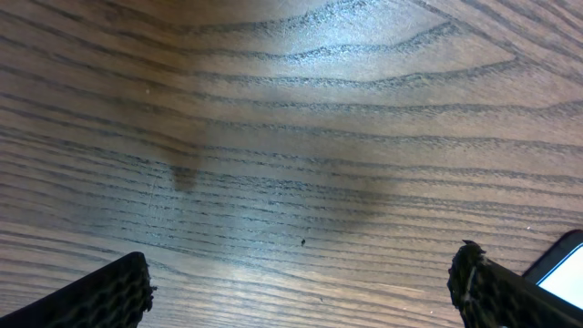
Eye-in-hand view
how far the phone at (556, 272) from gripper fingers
That's about 16.2 cm.
